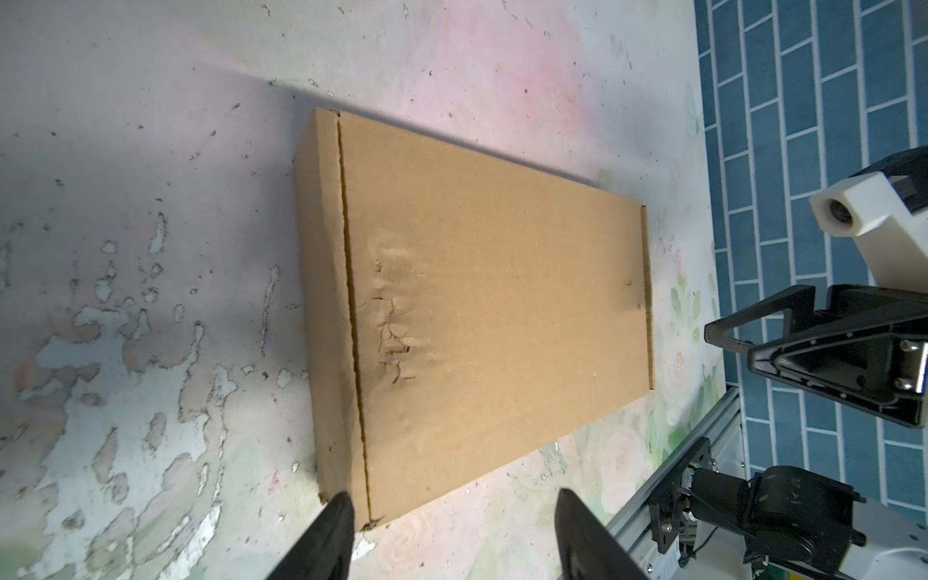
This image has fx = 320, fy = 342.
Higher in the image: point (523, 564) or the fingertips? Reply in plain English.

The fingertips are higher in the image.

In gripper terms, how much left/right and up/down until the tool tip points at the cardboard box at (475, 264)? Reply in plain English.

Move 15 millimetres to the right and 33 millimetres up.

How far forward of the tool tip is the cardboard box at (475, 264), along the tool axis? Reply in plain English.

About 104 millimetres, forward only.

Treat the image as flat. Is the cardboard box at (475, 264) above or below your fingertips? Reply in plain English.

In the image, the cardboard box at (475, 264) is above the fingertips.

